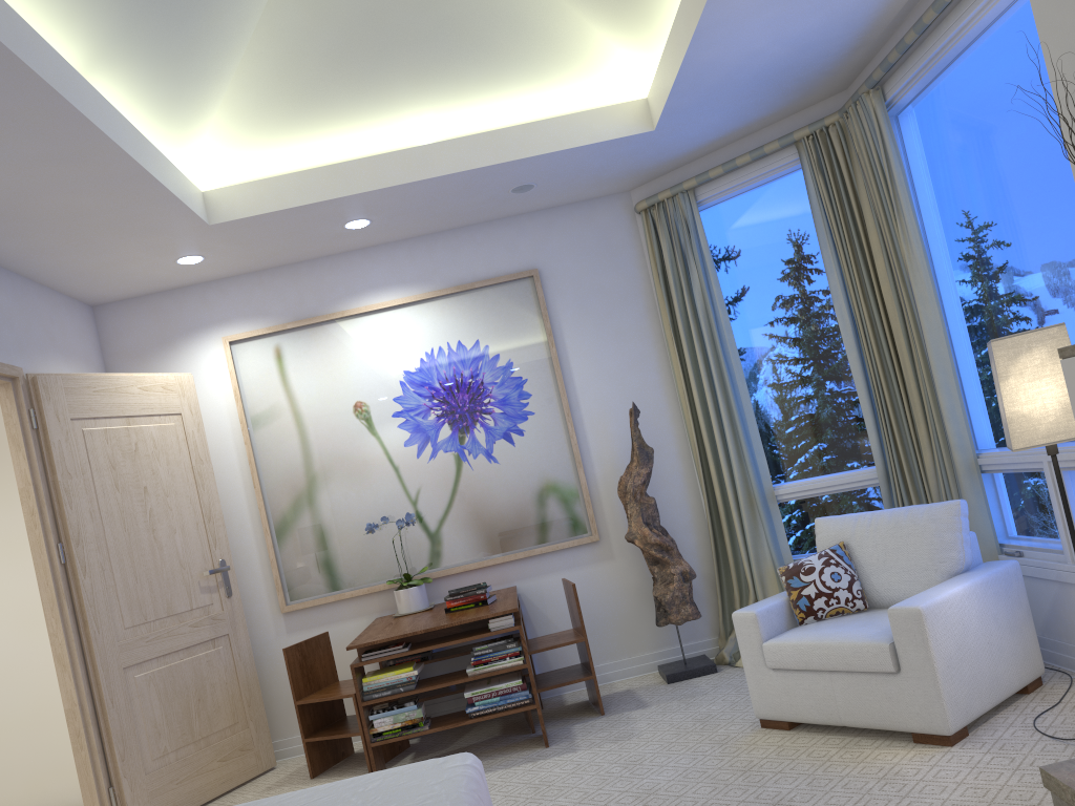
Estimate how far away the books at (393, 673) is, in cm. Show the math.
Edges: (362, 680), (424, 665)
Physical size: about 27.7 cm
Size in the image = sqrt((424 - 362)^2 + (680 - 665)^2) = 64 px
Focal length: about 930 px
Distance from the camera = focal length * physical size / size in the image = 930 * 27.7 / 64 = 402.5 cm
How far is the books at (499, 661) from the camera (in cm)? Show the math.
Edges: (466, 668), (523, 656)
Physical size: about 25.4 cm
Size in the image = sqrt((523 - 466)^2 + (668 - 656)^2) = 58 px
Distance from the camera = focal length * physical size / size in the image = 930 * 25.4 / 58 = 407.3 cm
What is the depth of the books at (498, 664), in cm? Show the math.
Edges: (466, 672), (524, 660)
Physical size: about 25.7 cm
Size in the image = sqrt((524 - 466)^2 + (672 - 660)^2) = 59 px
Distance from the camera = focal length * physical size / size in the image = 930 * 25.7 / 59 = 405.1 cm
